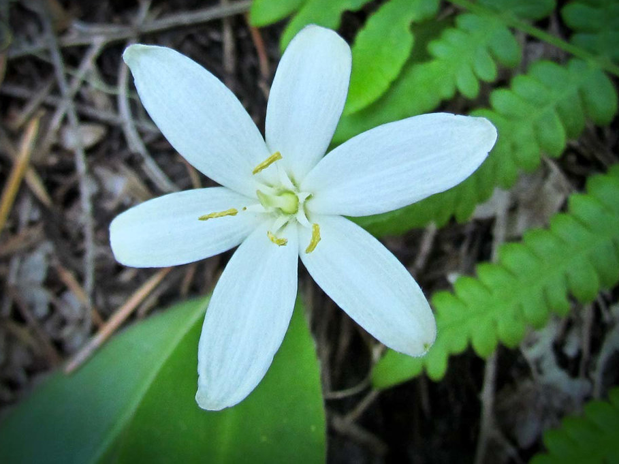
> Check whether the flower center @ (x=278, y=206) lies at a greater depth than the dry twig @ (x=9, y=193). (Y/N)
N
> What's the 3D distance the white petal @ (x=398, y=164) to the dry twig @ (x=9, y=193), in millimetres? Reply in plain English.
The distance of the white petal @ (x=398, y=164) from the dry twig @ (x=9, y=193) is about 61 millimetres.
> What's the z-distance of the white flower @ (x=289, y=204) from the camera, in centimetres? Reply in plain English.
The camera sees the white flower @ (x=289, y=204) at a depth of 8.6 centimetres.
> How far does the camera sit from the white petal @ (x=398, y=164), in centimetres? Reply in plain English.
Seen from the camera, the white petal @ (x=398, y=164) lies at a depth of 8.0 centimetres.
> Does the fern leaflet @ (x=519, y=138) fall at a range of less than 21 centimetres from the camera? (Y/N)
Y
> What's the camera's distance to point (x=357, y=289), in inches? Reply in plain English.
Point (x=357, y=289) appears at a camera distance of 3.2 inches.
